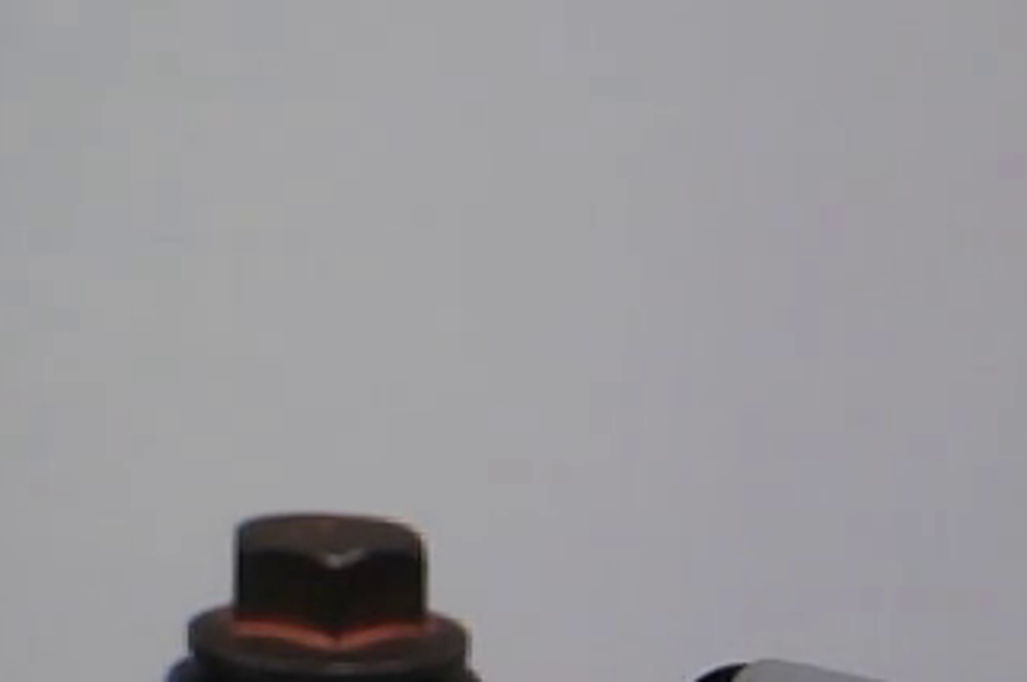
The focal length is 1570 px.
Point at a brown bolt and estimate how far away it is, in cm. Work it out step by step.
Position in the image: (323, 581)
Opposite edges: (237, 581), (425, 581)
Size in the image = 425 - 237 = 188 px
Physical size ≈ 1.4 cm
Distance from the camera = focal length · physical size / size in the image = 1570 · 1.4 / 188 = 11.7 cm
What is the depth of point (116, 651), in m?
0.70
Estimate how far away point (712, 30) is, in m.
0.58
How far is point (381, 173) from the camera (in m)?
0.63
